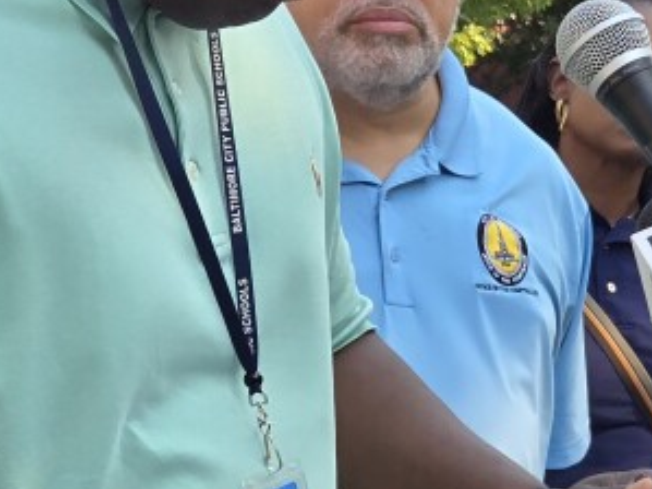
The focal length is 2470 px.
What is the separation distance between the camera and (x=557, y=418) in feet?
14.5

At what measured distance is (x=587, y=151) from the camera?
5.22m

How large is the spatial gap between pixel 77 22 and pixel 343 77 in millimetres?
2274

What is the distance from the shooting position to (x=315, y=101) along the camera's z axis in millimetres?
2529

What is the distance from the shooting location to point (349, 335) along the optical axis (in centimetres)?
263

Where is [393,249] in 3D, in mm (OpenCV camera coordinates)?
(115, 9, 4180)

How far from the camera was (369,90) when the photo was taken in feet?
14.3

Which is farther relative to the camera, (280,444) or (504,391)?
(504,391)

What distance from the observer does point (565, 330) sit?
4337 millimetres

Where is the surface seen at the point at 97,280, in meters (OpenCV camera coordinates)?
(-0.19, 0.03, 2.02)

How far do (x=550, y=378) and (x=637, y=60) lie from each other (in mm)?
1391

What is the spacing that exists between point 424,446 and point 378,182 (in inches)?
69.4

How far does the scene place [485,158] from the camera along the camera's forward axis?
4398 mm

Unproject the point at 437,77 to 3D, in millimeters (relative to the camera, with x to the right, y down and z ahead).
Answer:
(204, -306, 4516)

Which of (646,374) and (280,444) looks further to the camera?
(646,374)

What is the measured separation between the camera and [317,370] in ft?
7.61

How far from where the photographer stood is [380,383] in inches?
103

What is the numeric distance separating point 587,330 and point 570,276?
50 cm

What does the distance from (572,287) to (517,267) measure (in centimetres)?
20

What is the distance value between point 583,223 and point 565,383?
30 cm
